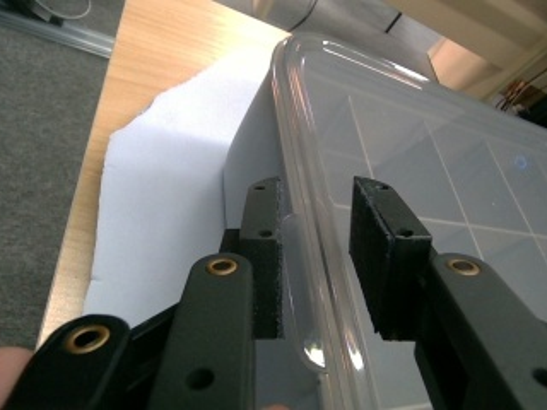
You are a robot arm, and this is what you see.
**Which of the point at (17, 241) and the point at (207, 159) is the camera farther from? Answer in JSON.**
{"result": "point at (17, 241)"}

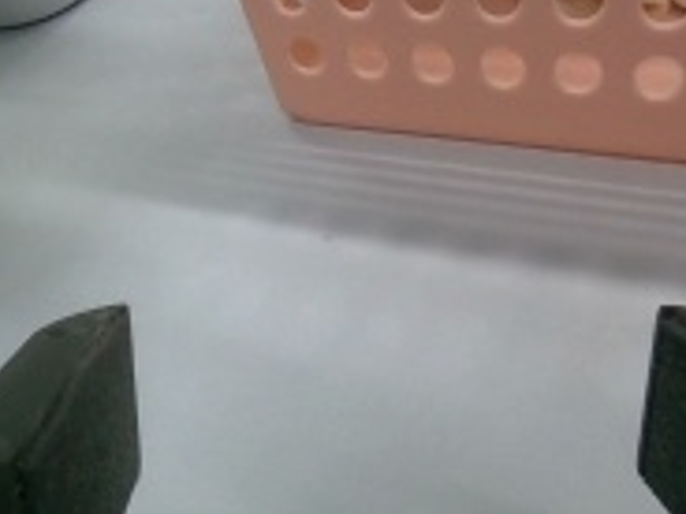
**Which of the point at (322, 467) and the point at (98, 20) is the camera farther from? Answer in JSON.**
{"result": "point at (98, 20)"}

